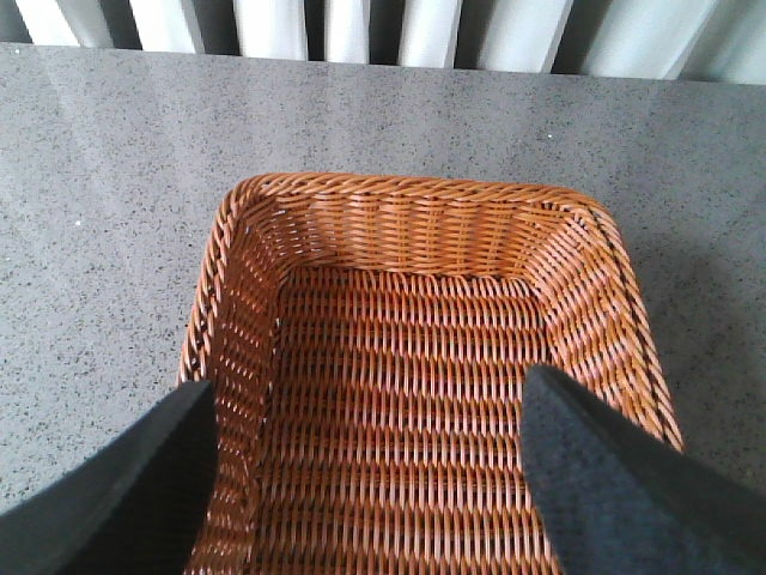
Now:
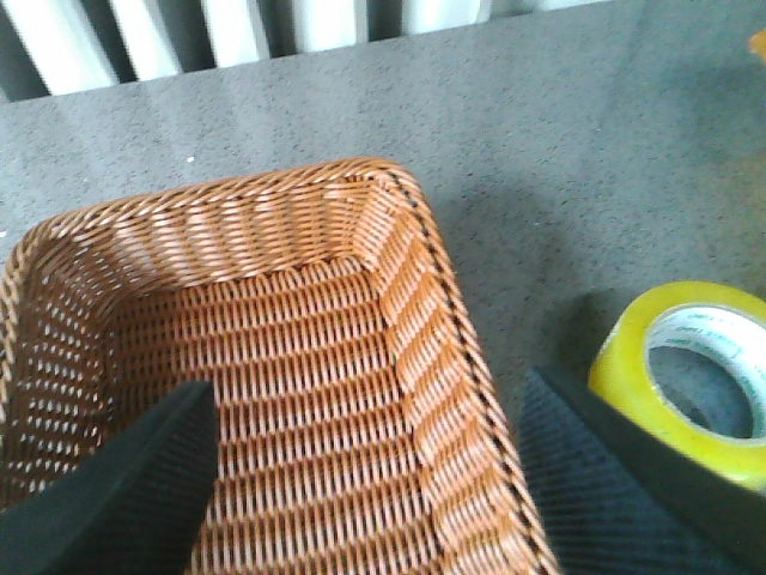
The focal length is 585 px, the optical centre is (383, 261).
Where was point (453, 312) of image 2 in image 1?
[647, 365]
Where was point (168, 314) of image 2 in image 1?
[340, 290]
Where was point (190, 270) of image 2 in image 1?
[368, 254]
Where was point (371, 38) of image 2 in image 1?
[554, 71]
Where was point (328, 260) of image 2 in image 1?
[498, 278]
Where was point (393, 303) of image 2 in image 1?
[564, 338]
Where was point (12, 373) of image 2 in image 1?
[218, 310]
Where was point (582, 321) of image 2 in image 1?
[748, 406]
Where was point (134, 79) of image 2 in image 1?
[323, 59]
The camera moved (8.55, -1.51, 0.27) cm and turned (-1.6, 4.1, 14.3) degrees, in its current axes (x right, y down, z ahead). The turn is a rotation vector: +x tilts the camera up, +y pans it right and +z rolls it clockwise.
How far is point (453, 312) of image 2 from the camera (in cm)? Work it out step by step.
In image 1: (647, 365)
Lens distortion: small
Corrected for the turn = (647, 365) rotated by (1.6, -4.1, -14.3) degrees = (613, 285)
Parallax in x = 613 - 453 = 160 px
Pixels from centre = 613 - 383 = 230 px
Depth = (focal length * move right - pixels from centre * move ahead) / parallax = (585 * 8.55 - 230 * 0.27) / 160 = (5001.75 - 62.1) / 160 = 4939.65 / 160 = 30.9 cm
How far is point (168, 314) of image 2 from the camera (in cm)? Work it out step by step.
In image 1: (340, 290)
Lens distortion: small
Corrected for the turn = (340, 290) rotated by (1.6, -4.1, -14.3) degrees = (305, 289)
Parallax in x = 305 - 168 = 137 px
Pixels from centre = 305 - 383 = -78 px
Depth = (focal length * move right - pixels from centre * move ahead) / parallax = (585 * 8.55 - (-78) * 0.27) / 137 = (5001.75 - (-21.06)) / 137 = 5022.81 / 137 = 36.7 cm
